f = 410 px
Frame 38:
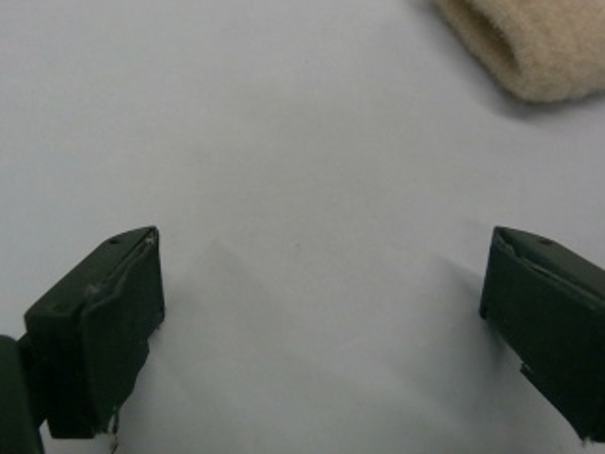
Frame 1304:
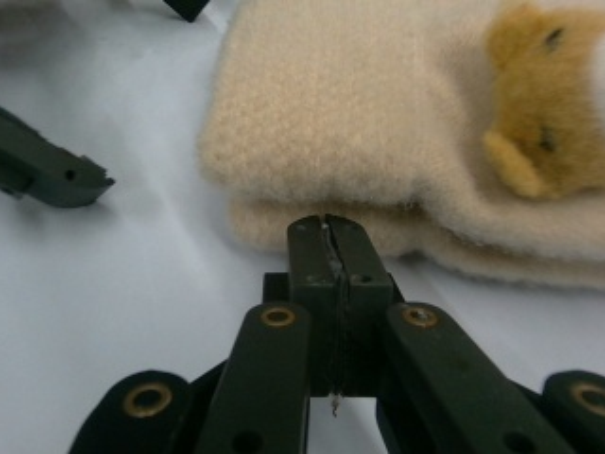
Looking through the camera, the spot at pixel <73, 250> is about 12.5 cm away.
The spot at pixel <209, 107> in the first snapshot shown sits 13.9 cm from the camera.
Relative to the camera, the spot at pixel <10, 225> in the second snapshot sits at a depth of 12.9 cm.
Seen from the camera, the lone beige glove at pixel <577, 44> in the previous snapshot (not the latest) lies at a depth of 13.9 cm.
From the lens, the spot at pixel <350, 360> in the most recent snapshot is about 7.5 cm away.
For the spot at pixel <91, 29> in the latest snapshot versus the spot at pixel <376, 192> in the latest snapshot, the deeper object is the spot at pixel <91, 29> in the latest snapshot.
